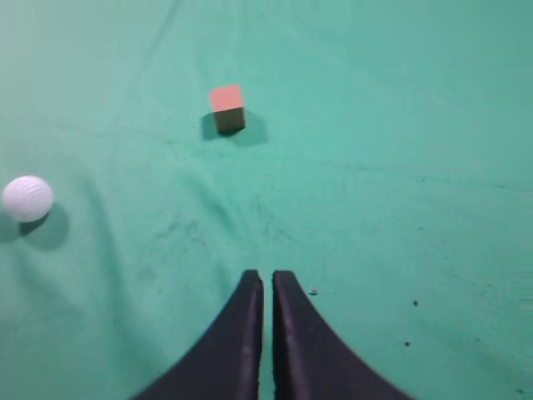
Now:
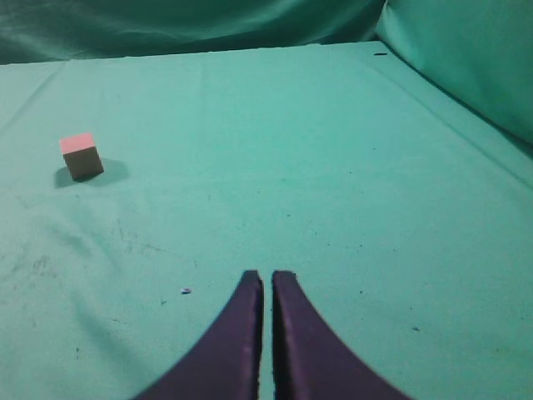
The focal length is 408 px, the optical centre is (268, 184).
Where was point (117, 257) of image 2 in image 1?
[255, 237]
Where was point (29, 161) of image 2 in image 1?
[176, 100]
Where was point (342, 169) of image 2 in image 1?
[491, 180]
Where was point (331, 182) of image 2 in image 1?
[474, 196]
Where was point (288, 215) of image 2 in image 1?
[420, 229]
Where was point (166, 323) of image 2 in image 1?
hidden
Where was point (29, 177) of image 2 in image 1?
[177, 120]
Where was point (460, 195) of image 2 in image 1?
out of view
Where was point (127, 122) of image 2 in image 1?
[266, 62]
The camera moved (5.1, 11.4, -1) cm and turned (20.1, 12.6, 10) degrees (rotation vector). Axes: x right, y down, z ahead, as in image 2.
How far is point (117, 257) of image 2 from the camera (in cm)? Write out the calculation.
Match in image 1: (255, 237)
Lens distortion: small
Corrected for the turn = (255, 237) rotated by (-20.1, -12.6, -10) degrees = (180, 411)
Disparity in y = 411 - 257 = 154 px
Pixels from centre = 411 - 184 = 227 px
Depth = (focal length * move down - pixels from centre * move ahead) / disparity = (408 * 11.4 - 227 * (-1)) / 154 = (4651.2 - (-227)) / 154 = 4878.2 / 154 = 31.7 cm
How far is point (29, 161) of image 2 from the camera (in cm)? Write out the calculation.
Match in image 1: (176, 100)
Lens distortion: small
Corrected for the turn = (176, 100) rotated by (-20.1, -12.6, -10) degrees = (74, 271)
Disparity in y = 271 - 161 = 110 px
Pixels from centre = 271 - 184 = 87 px
Depth = (focal length * move down - pixels from centre * move ahead) / disparity = (408 * 11.4 - 87 * (-1)) / 110 = (4651.2 - (-87)) / 110 = 4738.2 / 110 = 43.1 cm
